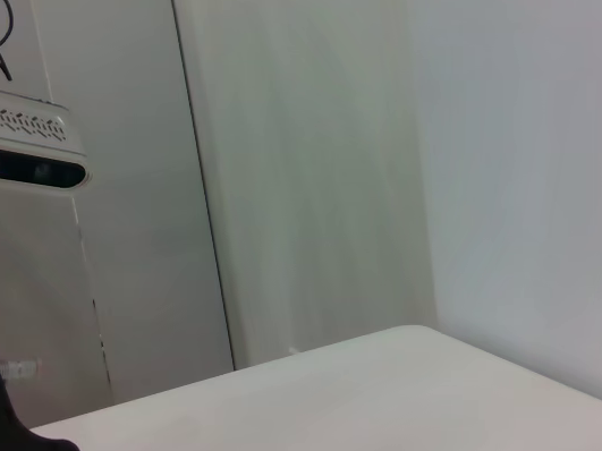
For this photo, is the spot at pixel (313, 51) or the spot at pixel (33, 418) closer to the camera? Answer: spot at pixel (313, 51)
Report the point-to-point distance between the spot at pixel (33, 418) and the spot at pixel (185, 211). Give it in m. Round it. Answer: 0.7
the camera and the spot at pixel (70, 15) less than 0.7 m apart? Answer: No
